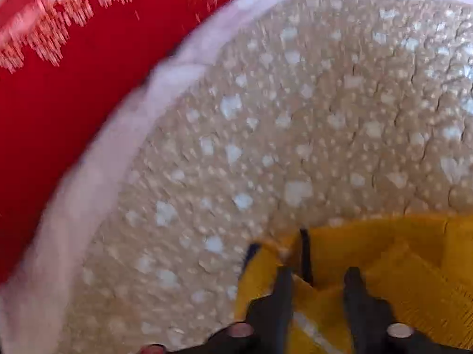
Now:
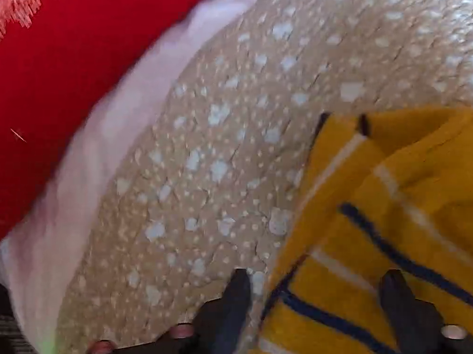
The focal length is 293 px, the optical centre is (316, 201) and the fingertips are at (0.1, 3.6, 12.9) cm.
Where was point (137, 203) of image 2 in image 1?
[100, 296]
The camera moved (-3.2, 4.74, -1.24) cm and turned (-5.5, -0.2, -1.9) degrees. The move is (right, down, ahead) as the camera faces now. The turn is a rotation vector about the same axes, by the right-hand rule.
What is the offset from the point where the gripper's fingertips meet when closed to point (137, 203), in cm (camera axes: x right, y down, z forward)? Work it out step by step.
Same point in image 1: (100, 296)
Lens distortion: too large to triangulate
Depth: about 18.2 cm
Right of the camera: about -12.9 cm
Down from the camera: about 0.1 cm
Offset = (right, down, depth) - fingertips = (-12.9, 0.1, 18.2) - (0.1, 3.6, 12.9) = (-13.0, -3.5, 5.3) cm
Between the fingers? no
